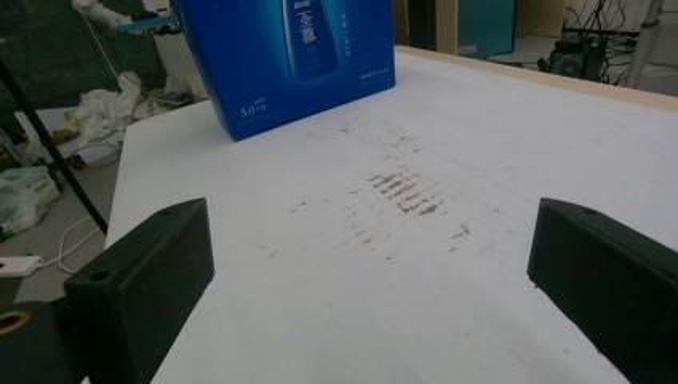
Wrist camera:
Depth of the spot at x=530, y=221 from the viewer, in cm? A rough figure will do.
23 cm

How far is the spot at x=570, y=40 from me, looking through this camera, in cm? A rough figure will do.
160 cm

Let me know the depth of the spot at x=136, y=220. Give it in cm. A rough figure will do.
32 cm

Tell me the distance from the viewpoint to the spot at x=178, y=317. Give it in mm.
74 mm

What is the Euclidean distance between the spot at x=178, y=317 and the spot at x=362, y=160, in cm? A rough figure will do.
28 cm

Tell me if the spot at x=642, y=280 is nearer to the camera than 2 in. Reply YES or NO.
NO

